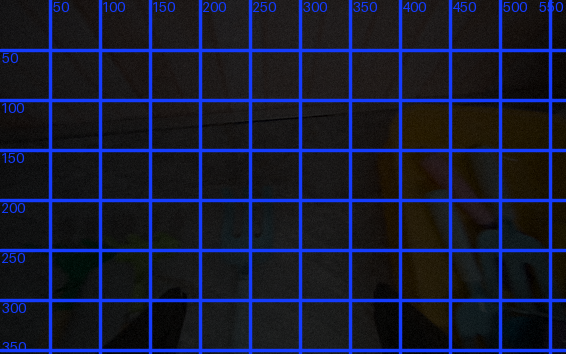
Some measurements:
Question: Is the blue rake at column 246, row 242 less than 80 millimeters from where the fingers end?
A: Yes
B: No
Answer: B

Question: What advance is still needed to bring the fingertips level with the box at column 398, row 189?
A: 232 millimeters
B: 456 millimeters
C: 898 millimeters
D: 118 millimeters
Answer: D

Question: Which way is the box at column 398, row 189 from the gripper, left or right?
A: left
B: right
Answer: B

